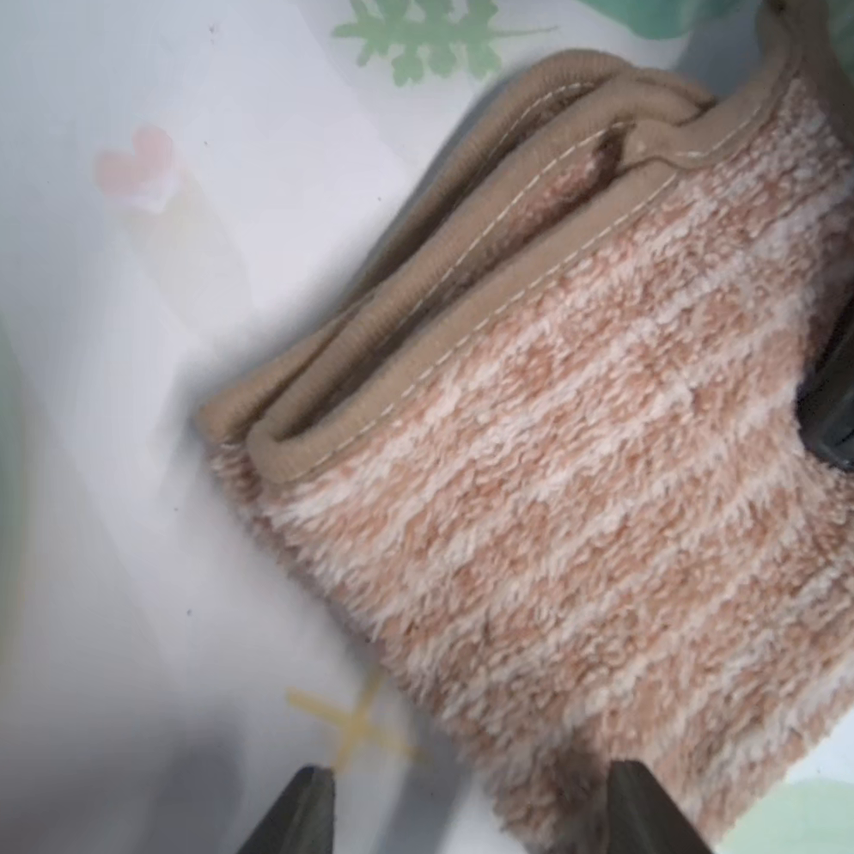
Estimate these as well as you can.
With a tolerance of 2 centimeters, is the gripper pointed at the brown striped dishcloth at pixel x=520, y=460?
no

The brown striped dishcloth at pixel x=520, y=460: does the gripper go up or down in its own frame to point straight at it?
up

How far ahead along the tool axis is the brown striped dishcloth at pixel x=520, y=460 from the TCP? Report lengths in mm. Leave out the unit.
32

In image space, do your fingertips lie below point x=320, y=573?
yes

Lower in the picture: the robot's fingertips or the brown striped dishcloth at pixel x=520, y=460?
the robot's fingertips

